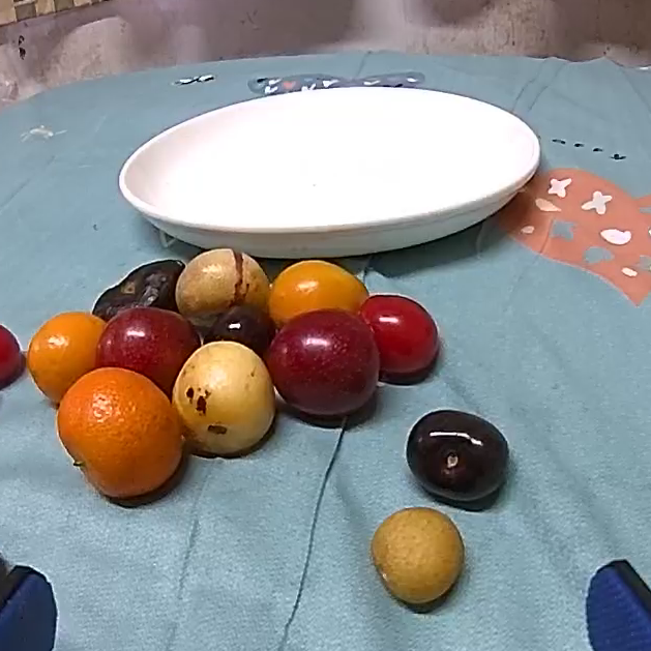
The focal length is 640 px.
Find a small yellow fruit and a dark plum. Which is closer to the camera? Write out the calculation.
Small yellow fruit: at (417, 557), depth ≈ 16.5 cm
Dark plum: at (455, 455), depth ≈ 18.9 cm
Depths: 16.5 < 18.9
Answer: small yellow fruit
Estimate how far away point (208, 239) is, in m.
0.305
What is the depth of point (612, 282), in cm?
27.6
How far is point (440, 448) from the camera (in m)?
0.191
